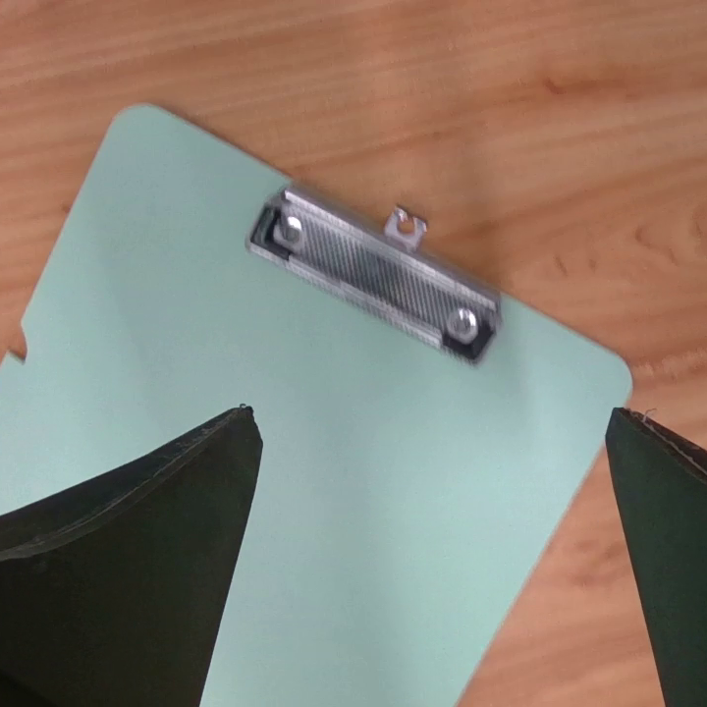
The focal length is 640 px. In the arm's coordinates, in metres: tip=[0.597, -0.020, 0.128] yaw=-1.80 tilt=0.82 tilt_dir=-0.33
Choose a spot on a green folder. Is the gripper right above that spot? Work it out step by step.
Green folder: at (430, 450)
Where the gripper would land: (410, 379)
Offset right in the image ≈ 0.008 m
Offset up in the image ≈ -0.028 m
Image right, in the arm's axes = (cos(yaw), sin(yaw)) = (cos(-1.80), sin(-1.80)) = (-0.227, -0.974)
Image up, in the arm's axes = (-sin(yaw), cos(yaw)) = (0.974, -0.227)
Move = offset right × image right + offset up × image up = 0.008 × (-0.227, -0.974) + (-0.028) × (0.974, -0.227) = (-0.029, -0.001) m
Goal = tip + move = (0.597, -0.020) + (-0.029, -0.001) = (0.568, -0.021) m
Distance to move = √((-0.029)² + (-0.001)²) = 0.029 m
Lined up (within 0.02 m)? 0.029 ≥ 0.02, so no
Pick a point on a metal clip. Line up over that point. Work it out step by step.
Metal clip: at (360, 261)
Where the gripper would land: (410, 379)
Offset right in the image ≈ -0.018 m
Offset up in the image ≈ 0.046 m
Image right, in the arm's axes = (cos(yaw), sin(yaw)) = (cos(-1.80), sin(-1.80)) = (-0.227, -0.974)
Image up, in the arm's axes = (-sin(yaw), cos(yaw)) = (0.974, -0.227)
Move = offset right × image right + offset up × image up = -0.018 × (-0.227, -0.974) + 0.046 × (0.974, -0.227) = (0.049, 0.007) m
Goal = tip + move = (0.597, -0.020) + (0.049, 0.007) = (0.646, -0.013) m
Distance to move = √(0.049² + 0.007²) = 0.049 m
Already lined up (within 0.02 m)? 0.049 ≥ 0.02, so no
